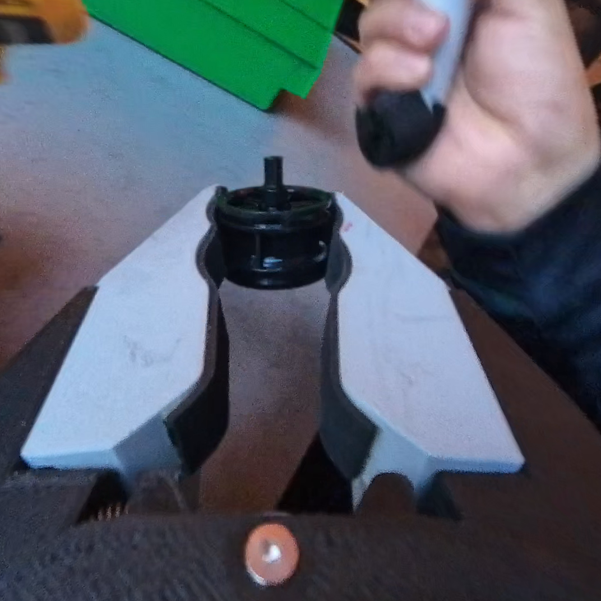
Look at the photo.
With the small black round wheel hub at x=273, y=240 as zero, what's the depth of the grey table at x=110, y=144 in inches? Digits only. 4.4
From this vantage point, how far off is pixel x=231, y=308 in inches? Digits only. 8.0
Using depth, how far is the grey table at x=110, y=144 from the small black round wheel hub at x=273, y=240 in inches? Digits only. 6.4
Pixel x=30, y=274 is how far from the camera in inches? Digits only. 6.4
